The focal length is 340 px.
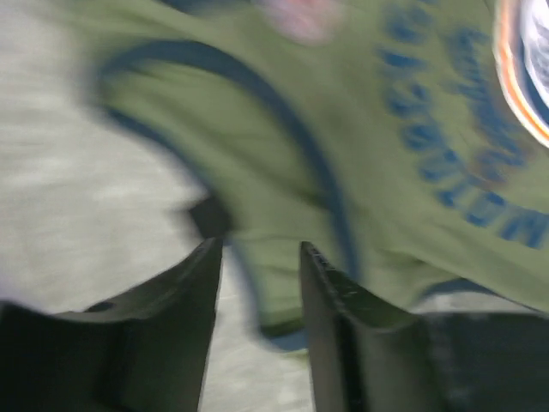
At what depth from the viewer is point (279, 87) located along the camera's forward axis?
8.83 inches

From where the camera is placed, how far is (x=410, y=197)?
238mm

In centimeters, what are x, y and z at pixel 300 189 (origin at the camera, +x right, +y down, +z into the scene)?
(2.0, -1.4, 24.7)

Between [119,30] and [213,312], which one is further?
[119,30]

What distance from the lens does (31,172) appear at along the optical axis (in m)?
0.26

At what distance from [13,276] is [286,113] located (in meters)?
0.28

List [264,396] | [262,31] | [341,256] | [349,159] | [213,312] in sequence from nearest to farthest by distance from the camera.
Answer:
[213,312] < [262,31] < [349,159] < [341,256] < [264,396]

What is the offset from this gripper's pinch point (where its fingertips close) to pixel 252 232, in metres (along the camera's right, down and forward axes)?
(-0.010, 0.001, 0.112)

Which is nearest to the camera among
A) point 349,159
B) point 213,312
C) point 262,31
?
point 213,312

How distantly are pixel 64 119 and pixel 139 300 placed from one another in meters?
0.22

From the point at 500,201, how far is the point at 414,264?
7.4 cm

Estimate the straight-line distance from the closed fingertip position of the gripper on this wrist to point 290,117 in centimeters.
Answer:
11.5

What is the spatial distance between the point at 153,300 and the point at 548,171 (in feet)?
0.86

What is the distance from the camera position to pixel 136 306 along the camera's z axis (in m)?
0.08

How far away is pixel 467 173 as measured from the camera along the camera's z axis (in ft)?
0.75

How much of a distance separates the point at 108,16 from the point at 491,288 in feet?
1.10

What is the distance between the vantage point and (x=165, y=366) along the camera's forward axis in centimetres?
6.8

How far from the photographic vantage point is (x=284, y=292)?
10.88 inches

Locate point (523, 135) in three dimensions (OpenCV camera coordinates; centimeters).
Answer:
(16.3, -4.8, 21.7)

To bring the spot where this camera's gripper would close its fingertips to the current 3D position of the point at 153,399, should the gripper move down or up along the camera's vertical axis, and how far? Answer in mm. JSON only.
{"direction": "down", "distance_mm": 22}

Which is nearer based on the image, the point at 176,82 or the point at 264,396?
the point at 176,82

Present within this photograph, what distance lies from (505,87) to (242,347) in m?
0.28

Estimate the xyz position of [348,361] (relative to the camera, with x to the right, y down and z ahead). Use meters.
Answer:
(0.012, 0.024, 0.052)

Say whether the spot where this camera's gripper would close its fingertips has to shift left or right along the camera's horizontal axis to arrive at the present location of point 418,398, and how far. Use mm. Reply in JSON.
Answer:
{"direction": "right", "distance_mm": 20}

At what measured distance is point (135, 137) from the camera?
0.24 m

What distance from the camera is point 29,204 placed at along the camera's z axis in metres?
0.27
